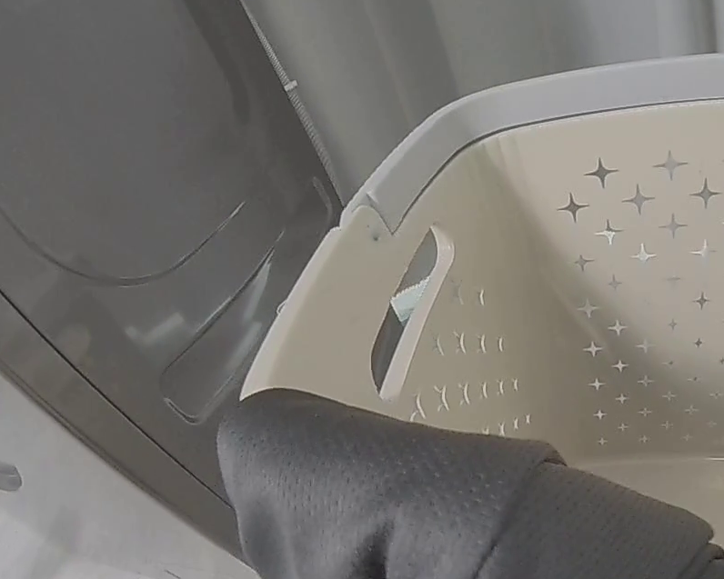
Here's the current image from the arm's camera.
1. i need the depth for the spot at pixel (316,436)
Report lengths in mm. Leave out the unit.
93
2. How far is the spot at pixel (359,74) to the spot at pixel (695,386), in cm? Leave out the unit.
54.7
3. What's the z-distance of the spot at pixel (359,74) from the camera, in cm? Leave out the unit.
63.0
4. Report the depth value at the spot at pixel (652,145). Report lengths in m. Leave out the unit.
0.238
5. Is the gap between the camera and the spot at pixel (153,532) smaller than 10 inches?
nope
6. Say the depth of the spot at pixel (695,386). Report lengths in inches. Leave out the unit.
12.2
